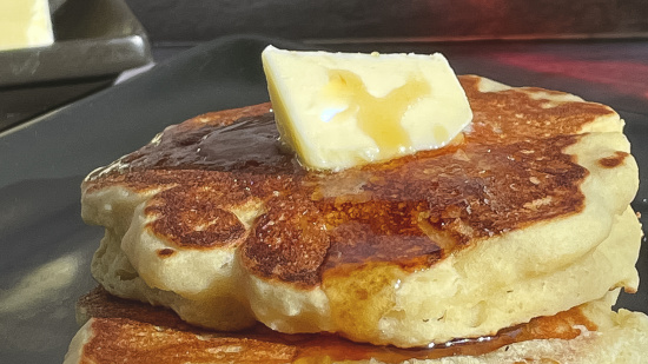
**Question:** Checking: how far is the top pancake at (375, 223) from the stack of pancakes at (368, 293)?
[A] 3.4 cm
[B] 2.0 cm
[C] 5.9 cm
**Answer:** [B] 2.0 cm

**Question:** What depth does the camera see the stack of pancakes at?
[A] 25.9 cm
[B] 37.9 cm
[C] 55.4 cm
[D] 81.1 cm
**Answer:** [A] 25.9 cm

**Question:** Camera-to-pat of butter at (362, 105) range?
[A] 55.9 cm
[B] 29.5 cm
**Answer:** [B] 29.5 cm

